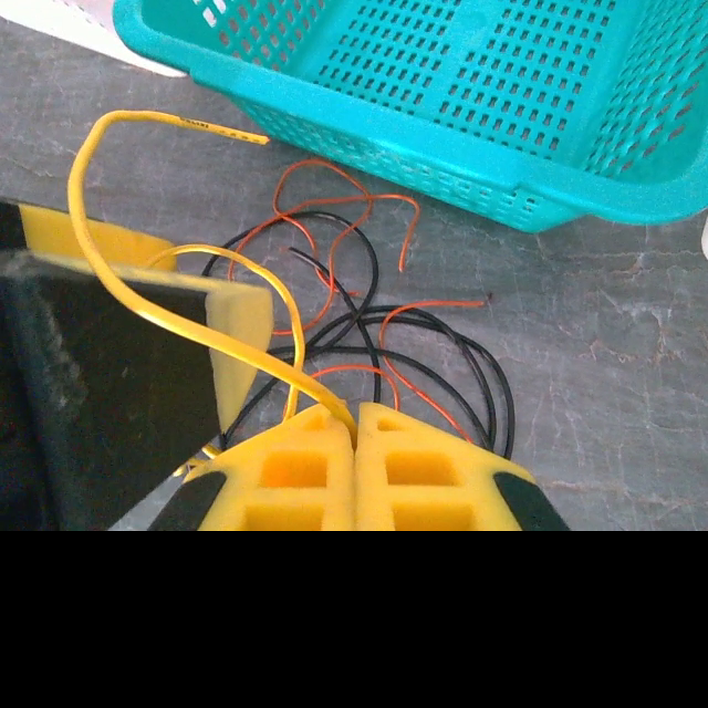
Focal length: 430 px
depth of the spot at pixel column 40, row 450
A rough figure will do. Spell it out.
Eight centimetres
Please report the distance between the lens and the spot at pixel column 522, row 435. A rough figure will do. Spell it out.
Twenty-one centimetres
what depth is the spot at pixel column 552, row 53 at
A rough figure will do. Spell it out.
Twenty-eight centimetres
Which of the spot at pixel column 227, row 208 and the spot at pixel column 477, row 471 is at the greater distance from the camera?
The spot at pixel column 227, row 208
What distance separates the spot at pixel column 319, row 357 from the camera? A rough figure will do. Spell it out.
Twenty-four centimetres
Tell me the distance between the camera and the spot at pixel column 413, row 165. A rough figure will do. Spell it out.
Twenty-one centimetres
